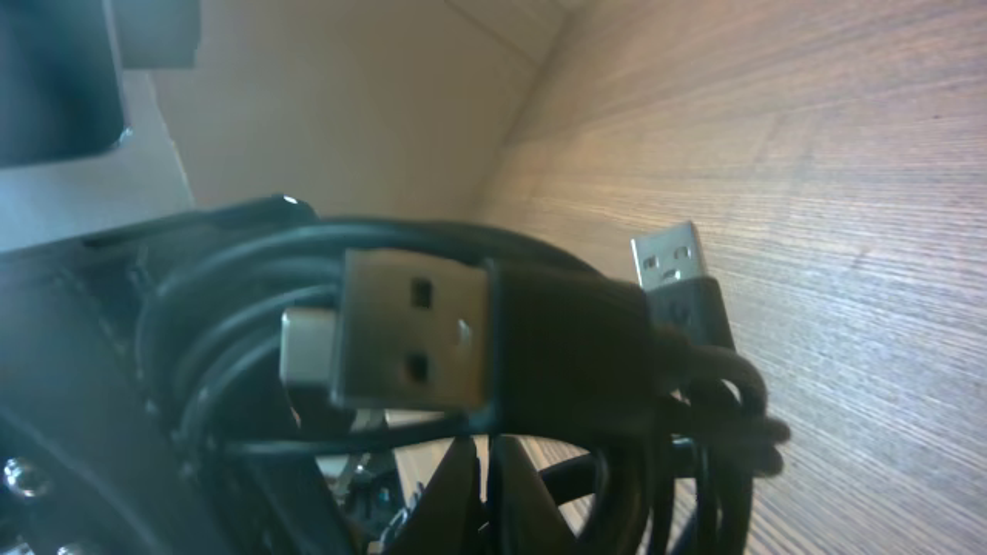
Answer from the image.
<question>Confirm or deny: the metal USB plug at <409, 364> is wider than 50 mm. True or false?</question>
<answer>false</answer>
